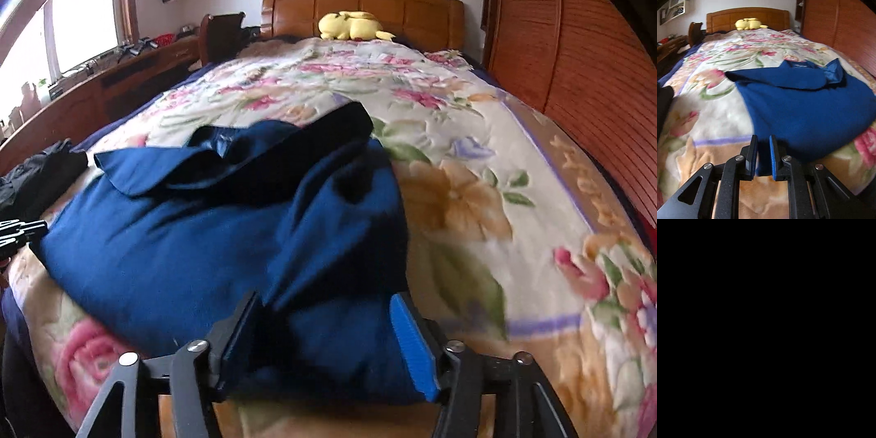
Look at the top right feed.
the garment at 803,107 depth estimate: 17 cm
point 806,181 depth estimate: 5 cm
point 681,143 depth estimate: 14 cm
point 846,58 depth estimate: 57 cm
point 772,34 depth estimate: 109 cm
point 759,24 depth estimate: 118 cm
